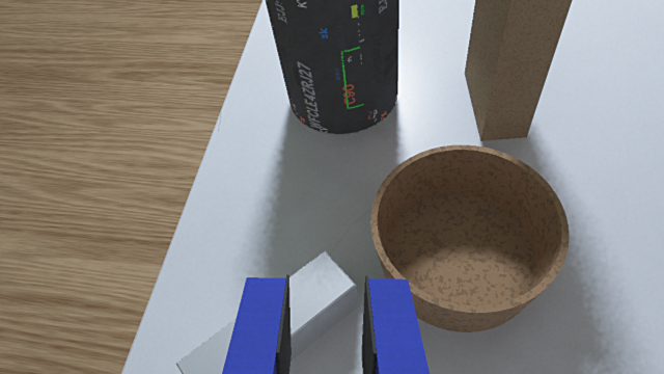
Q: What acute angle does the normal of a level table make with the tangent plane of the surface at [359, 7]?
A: 0°
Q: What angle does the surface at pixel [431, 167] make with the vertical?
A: 7°
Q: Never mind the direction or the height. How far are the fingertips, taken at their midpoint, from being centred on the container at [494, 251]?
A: 10 cm
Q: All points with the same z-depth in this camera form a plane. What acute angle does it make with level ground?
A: 35°
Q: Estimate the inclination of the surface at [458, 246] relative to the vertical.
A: 90°
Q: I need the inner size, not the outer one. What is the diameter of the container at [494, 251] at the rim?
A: 8 cm
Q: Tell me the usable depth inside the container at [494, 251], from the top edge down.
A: 4 cm
